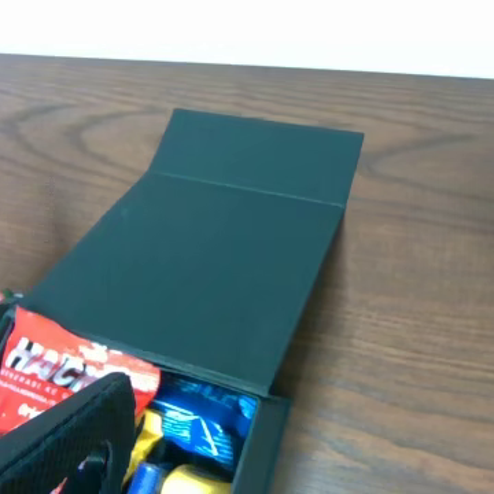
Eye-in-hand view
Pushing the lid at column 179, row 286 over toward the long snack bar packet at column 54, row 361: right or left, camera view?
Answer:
Left
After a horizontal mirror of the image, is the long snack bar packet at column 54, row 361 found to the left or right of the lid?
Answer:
Right
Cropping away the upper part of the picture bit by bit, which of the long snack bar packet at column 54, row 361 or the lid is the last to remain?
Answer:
The long snack bar packet
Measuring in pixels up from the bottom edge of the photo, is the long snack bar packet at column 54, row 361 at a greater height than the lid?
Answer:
No
